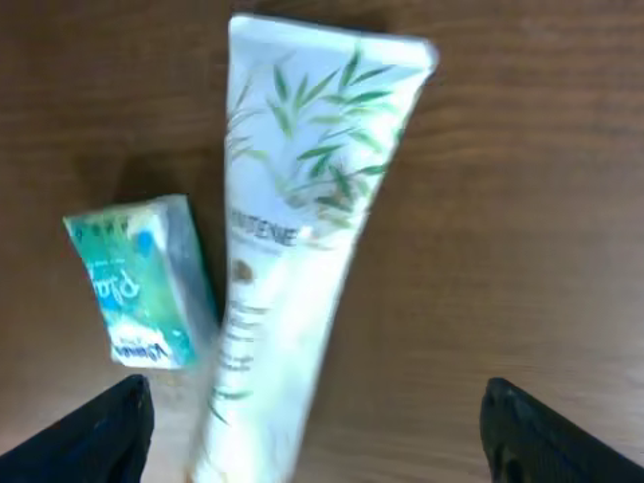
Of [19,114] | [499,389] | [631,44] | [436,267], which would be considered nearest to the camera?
[499,389]

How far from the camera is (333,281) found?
15.4 cm

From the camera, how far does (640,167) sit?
0.142m

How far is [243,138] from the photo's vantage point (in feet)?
0.479

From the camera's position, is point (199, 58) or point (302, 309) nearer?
point (302, 309)

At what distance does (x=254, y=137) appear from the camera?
143 mm

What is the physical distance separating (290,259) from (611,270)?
4.42 inches

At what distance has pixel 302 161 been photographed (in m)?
0.135

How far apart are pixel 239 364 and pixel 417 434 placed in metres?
0.094

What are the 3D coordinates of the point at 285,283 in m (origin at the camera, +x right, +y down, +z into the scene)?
(-0.012, 0.014, 0.144)

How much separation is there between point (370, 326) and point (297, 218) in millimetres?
72

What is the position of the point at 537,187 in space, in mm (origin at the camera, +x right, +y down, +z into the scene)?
(75, -19, 153)

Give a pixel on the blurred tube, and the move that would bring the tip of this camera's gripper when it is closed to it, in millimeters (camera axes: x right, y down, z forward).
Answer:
[297, 213], offset (-6, -43, 44)

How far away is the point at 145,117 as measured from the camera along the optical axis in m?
0.193

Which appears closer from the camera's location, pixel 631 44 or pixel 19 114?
pixel 631 44

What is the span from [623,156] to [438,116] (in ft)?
0.200

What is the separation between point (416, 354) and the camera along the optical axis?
7.31 inches

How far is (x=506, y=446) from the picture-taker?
8.3cm
